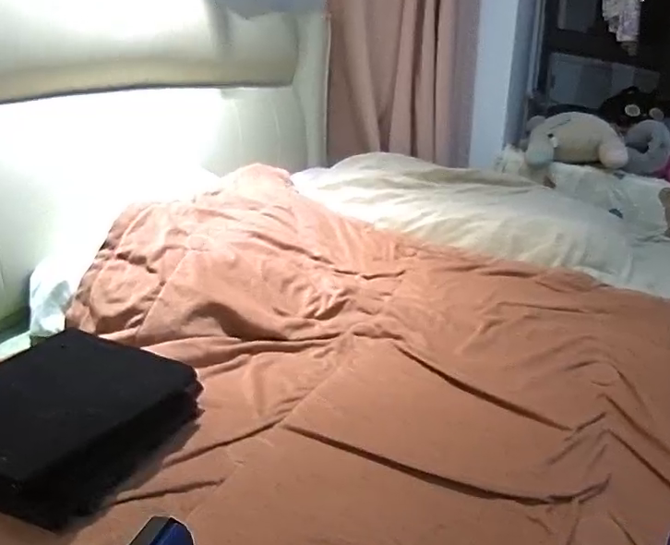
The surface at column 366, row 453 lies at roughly 23.1 inches from the camera.
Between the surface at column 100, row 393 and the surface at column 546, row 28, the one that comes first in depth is the surface at column 100, row 393.
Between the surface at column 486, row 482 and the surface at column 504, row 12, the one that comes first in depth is the surface at column 486, row 482.
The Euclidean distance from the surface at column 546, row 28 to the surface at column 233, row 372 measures 95.4 inches.
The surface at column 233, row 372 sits 30.1 inches from the camera.
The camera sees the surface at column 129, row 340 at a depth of 31.7 inches.
